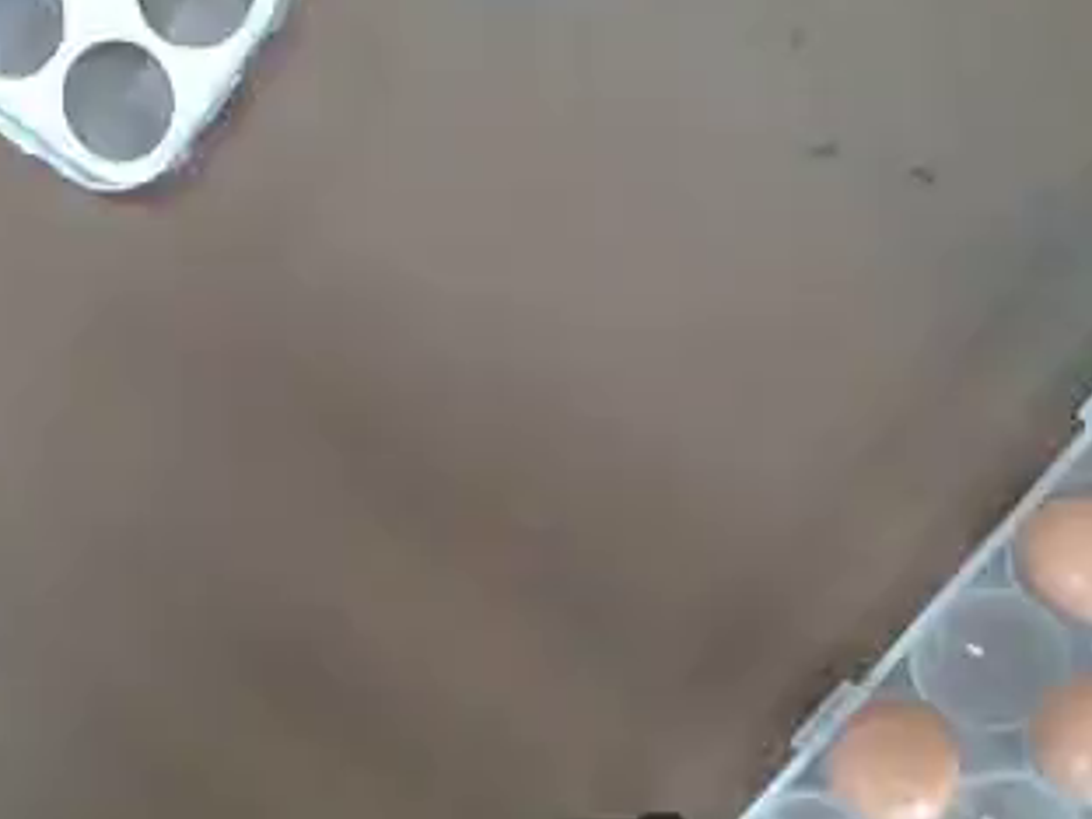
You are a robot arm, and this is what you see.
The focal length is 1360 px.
Input: Determine whether the orange-brown egg at pixel (890, 764) is wider than 2.3 inches.
(1) Yes
(2) No
Output: 2
